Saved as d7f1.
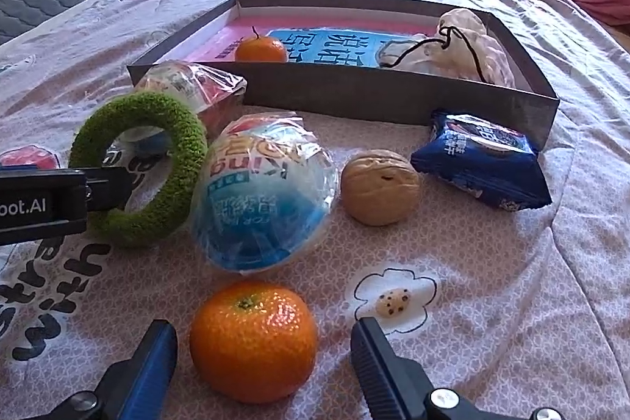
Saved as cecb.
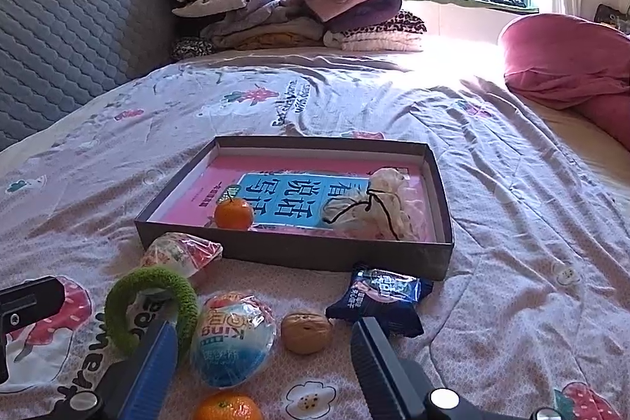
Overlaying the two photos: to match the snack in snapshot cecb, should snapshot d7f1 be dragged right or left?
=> left
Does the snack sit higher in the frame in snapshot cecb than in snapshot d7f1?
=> no
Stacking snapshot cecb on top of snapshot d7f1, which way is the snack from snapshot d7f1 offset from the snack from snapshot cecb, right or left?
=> right
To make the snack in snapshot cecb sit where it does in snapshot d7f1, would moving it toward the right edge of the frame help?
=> yes
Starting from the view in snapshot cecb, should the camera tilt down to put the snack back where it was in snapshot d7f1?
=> yes
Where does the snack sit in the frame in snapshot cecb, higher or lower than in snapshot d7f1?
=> lower
